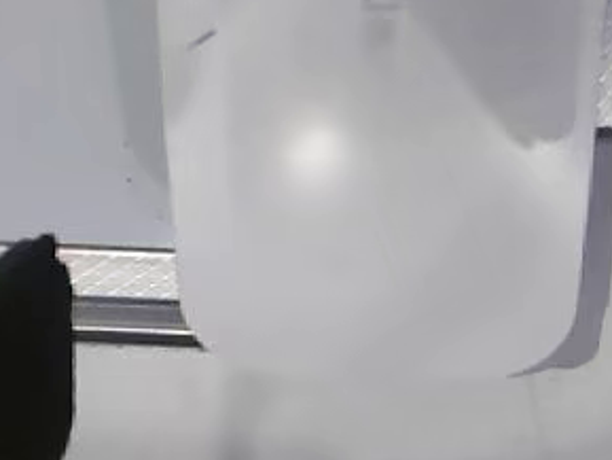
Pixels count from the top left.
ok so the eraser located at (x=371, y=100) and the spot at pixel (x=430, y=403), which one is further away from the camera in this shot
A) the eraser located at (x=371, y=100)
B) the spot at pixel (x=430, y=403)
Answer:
B
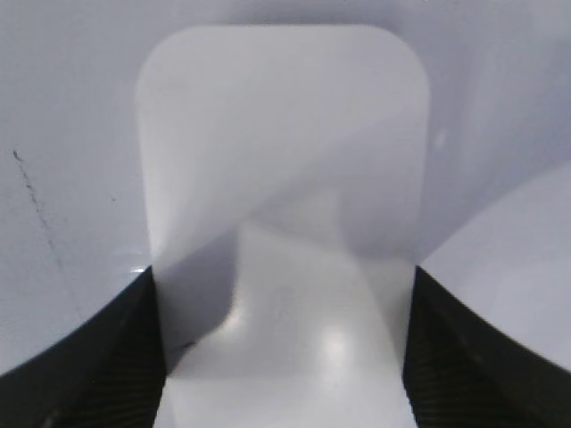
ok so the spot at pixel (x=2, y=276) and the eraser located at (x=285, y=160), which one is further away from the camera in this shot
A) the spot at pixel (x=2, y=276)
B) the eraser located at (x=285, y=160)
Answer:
A
